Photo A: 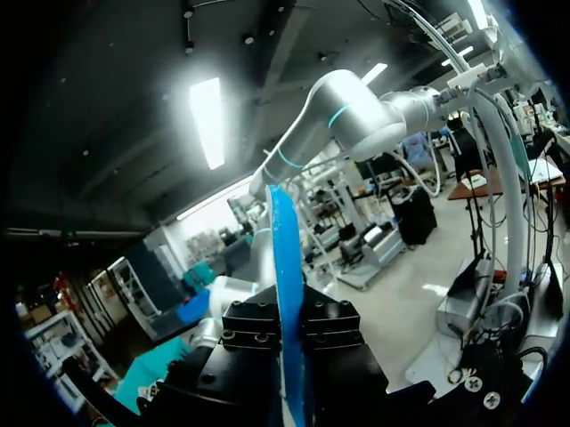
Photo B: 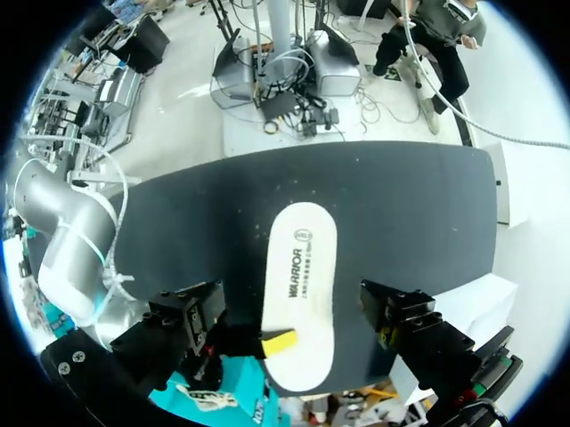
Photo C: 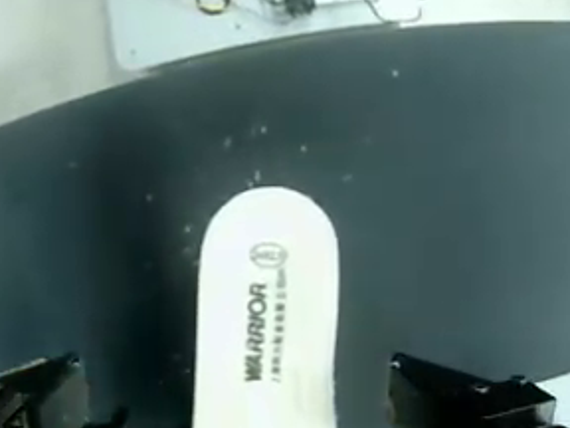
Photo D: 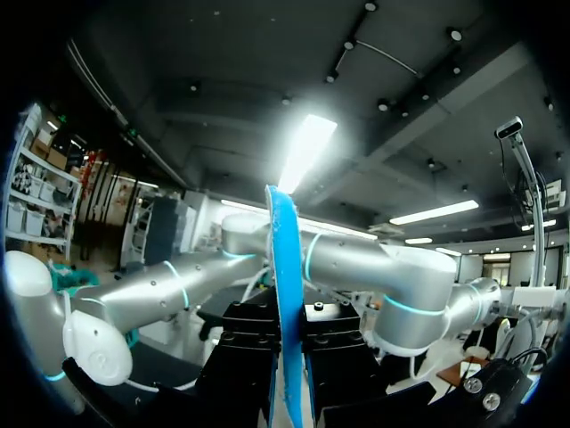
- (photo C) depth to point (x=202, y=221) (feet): 1.2
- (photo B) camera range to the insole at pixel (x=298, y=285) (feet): 0.6
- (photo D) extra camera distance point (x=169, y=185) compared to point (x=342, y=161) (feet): 4.1
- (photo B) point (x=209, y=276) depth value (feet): 1.2
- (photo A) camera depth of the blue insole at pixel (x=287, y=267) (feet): 0.3
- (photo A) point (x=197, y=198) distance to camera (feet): 14.1
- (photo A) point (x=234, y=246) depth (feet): 7.3
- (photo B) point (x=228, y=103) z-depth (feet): 2.9
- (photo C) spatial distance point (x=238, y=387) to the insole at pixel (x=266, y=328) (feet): 0.1
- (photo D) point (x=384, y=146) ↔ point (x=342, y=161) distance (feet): 3.3
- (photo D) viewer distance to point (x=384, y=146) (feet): 6.4
